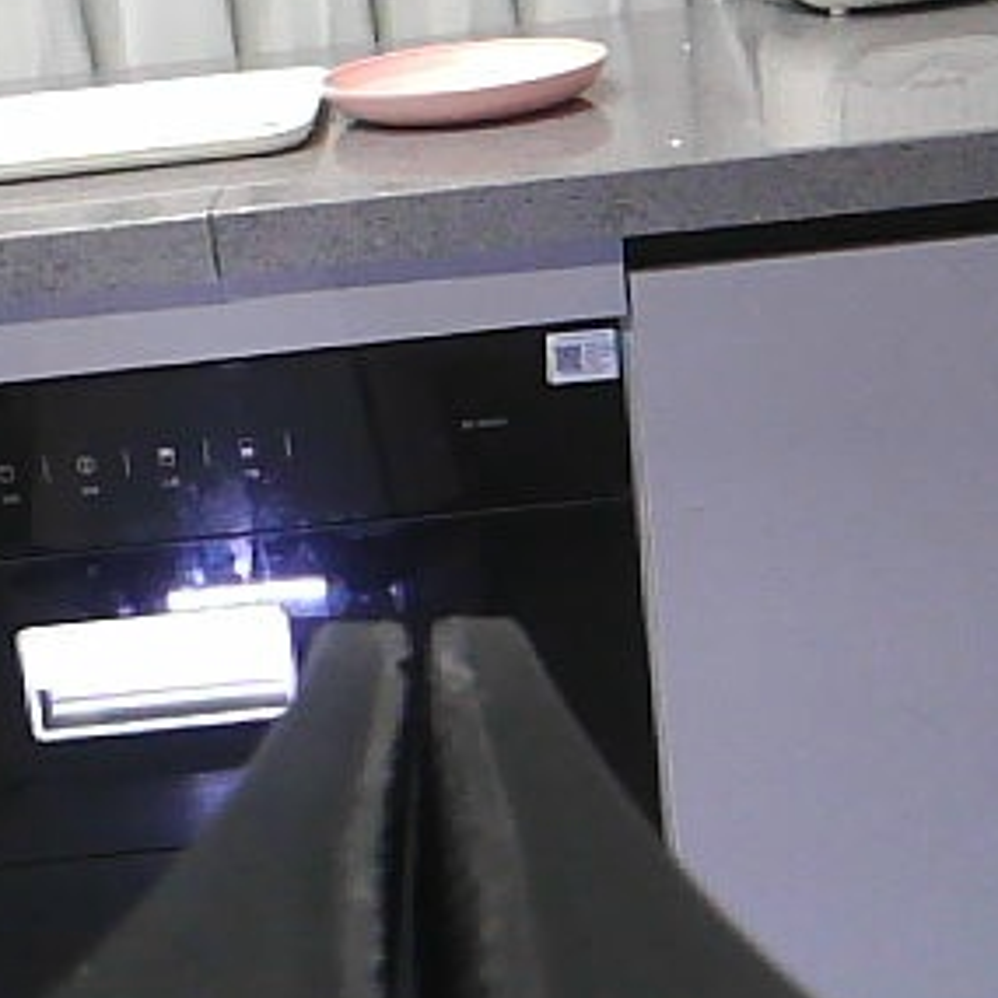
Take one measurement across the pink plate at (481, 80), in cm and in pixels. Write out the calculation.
Physical size ~ 17.9 cm
Opposite edges: (327, 98), (599, 67)
Apparent size = sqrt((599 - 327)**2 + (98 - 67)**2) = 274 px
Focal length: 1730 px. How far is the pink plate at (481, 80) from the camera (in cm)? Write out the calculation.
Distance from the camera = focal length * physical size / apparent size = 1730 * 17.9 / 274 = 113.0 cm
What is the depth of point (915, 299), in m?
0.980
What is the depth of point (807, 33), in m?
1.332
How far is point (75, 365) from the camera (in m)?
1.000
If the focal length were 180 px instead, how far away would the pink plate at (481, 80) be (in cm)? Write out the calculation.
Distance from the camera = focal length * physical size / apparent size = 180 * 17.9 / 274 = 11.8 cm
